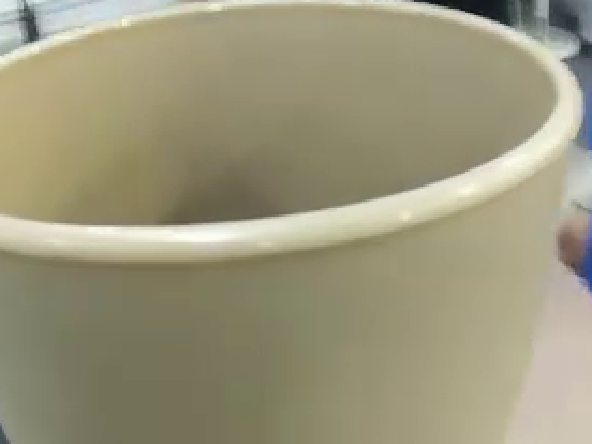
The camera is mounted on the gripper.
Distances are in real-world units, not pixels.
Q: Can you estimate how far the spot at [74, 140] is from the spot at [528, 286]?
A: 71 millimeters
Q: Can you estimate how far the spot at [475, 415] is from the spot at [277, 352]?
A: 28 millimeters
Q: Can you estimate how far the spot at [498, 245] is from the spot at [213, 202]?
A: 71 millimeters
Q: Estimate how far from the lens the spot at [498, 245] is.
A: 68 millimeters
Q: Range to the spot at [475, 415]?
A: 80 millimeters
Q: Which is the more distant of the spot at [74, 140] and the spot at [277, 352]?
A: the spot at [74, 140]
Q: How much more distant than the spot at [528, 286] is the spot at [213, 202]?
A: 55 millimeters
Q: Estimate the distance from the camera to the spot at [123, 415].
A: 69 millimeters
